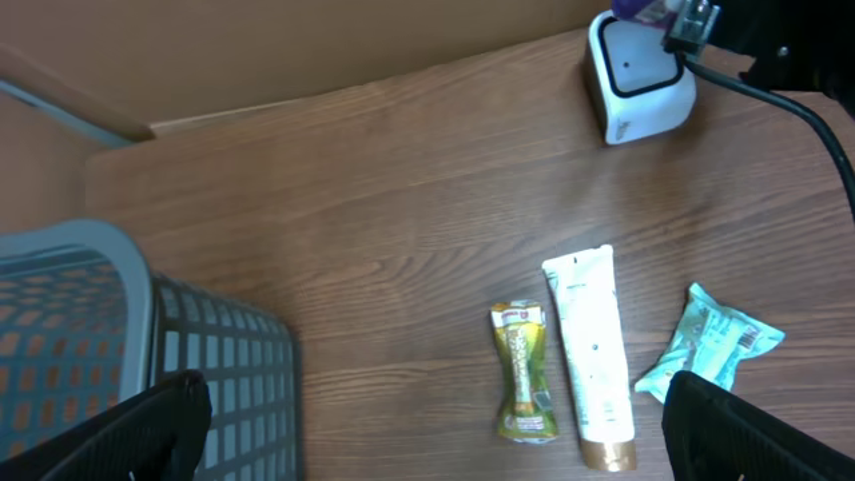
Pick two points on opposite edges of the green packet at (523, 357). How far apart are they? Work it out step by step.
Actual span ~ 13.3 cm
Opposite edges: (520, 300), (528, 442)
Span in pixels = sqrt((528 - 520)**2 + (442 - 300)**2) = 142 px
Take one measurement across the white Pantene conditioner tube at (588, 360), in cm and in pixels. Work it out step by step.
Actual span ~ 5.5 cm
Opposite edges: (568, 363), (624, 356)
Span in pixels = sqrt((624 - 568)**2 + (363 - 356)**2) = 56 px
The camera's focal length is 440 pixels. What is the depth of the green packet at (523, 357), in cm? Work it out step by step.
Distance = focal length * actual span / span in pixels = 440 * 13.3 / 142 = 41.2 cm
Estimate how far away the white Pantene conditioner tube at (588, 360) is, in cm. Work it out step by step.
Distance = focal length * actual span / span in pixels = 440 * 5.5 / 56 = 43.2 cm
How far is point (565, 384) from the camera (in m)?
0.457
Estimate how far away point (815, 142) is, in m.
0.457
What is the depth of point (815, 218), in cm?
44.1
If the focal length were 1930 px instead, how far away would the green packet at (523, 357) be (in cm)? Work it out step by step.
Distance = focal length * actual span / span in pixels = 1930 * 13.3 / 142 = 180.8 cm
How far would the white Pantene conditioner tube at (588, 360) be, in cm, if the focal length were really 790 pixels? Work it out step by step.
Distance = focal length * actual span / span in pixels = 790 * 5.5 / 56 = 77.6 cm
